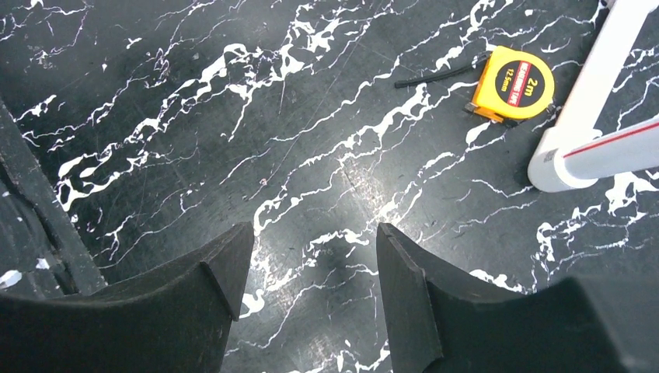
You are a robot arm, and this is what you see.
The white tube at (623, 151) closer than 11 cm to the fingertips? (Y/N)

N

